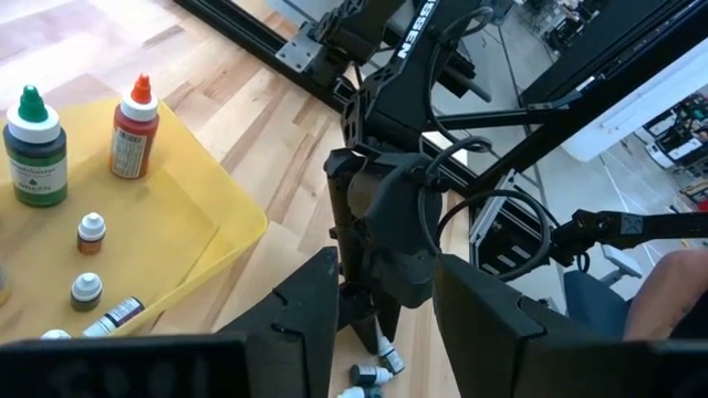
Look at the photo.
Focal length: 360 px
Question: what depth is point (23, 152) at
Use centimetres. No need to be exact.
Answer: 25 centimetres

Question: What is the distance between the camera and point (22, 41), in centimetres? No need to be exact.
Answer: 38 centimetres

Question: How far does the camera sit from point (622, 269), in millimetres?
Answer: 1746 millimetres

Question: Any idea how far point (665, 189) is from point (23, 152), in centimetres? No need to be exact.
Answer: 693 centimetres

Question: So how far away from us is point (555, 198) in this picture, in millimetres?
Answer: 3172 millimetres

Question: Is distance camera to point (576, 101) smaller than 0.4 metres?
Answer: No

